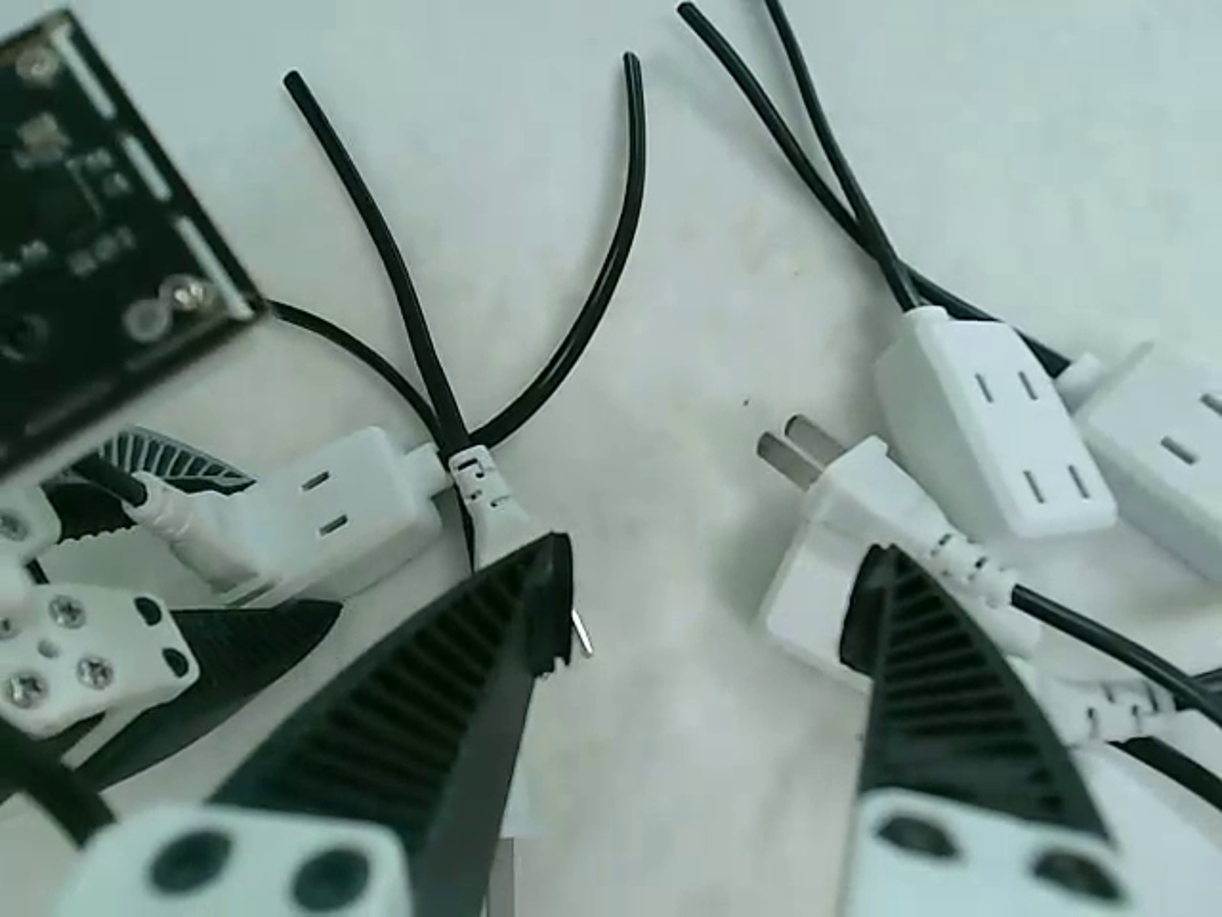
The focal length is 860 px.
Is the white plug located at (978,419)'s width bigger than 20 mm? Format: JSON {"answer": true}
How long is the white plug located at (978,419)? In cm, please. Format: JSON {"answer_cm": 5}
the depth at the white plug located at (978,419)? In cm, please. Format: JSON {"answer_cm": 17}
